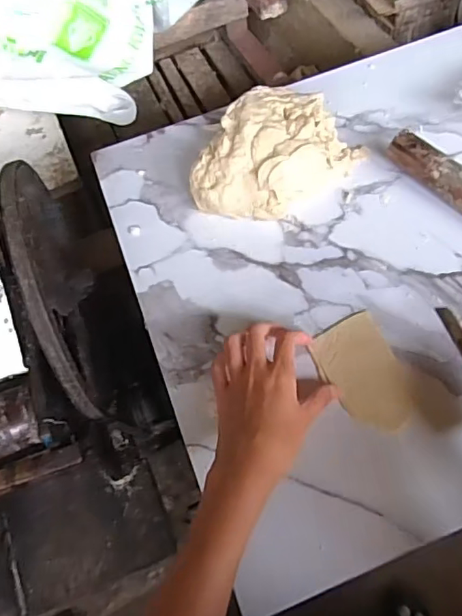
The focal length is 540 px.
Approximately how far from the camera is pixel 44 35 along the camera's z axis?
2.973 ft

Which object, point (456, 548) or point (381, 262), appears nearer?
point (381, 262)

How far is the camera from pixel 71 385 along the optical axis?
44.9 centimetres

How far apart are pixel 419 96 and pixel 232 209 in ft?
0.880

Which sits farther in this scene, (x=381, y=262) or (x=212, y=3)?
(x=212, y=3)

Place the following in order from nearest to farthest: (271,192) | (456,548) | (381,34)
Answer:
1. (271,192)
2. (381,34)
3. (456,548)

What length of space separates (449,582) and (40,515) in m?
0.990

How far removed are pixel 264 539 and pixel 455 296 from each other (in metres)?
0.273

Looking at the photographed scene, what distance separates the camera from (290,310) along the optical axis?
51.4 centimetres

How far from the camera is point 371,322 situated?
502mm

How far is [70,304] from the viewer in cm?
53.2

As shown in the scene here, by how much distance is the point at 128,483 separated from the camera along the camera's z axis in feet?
2.200

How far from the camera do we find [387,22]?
965 mm

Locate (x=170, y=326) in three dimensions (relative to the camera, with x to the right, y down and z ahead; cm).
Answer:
(-5.8, 1.7, 51.9)

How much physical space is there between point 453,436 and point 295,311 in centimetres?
17.0

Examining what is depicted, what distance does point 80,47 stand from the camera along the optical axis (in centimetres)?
93.2

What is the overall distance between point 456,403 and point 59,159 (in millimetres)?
726

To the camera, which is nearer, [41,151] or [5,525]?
[5,525]

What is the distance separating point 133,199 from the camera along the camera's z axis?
589 millimetres

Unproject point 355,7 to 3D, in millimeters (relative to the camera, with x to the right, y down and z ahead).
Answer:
(245, -591, 1020)

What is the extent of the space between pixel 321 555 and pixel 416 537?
73 mm

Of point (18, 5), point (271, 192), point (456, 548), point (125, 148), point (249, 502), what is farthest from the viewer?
point (456, 548)

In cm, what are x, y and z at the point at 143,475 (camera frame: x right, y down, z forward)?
(-10.6, 20.1, 67.8)
